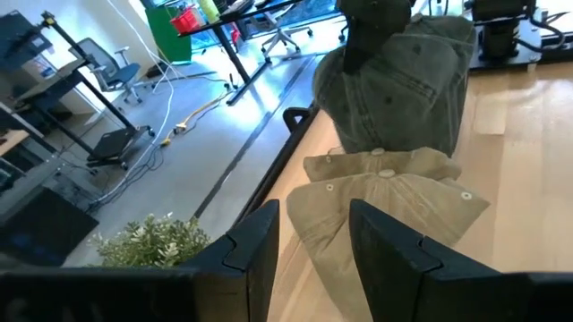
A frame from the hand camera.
Input: Compared with the tan hat at pixel (424, 162), does the denim at pixel (392, 104) have more room between it and the photo's top edge?
Output: No.
Input: If the tan hat at pixel (424, 162) and the plant at pixel (158, 242) got mixed up and traded places, where would the tan hat at pixel (424, 162) sit relative to the plant at pixel (158, 242) afterward, left or right?
Output: Left.
Input: If this image were projected onto a thin screen and watched from in front of the screen, would the denim at pixel (392, 104) appear to the left or right of the plant at pixel (158, 242)?
Output: Right.
Input: As the camera sees it, are both 'the gripper isn't left of the tan hat at pixel (424, 162)' and 'the tan hat at pixel (424, 162) isn't right of the gripper' true?
Output: No.
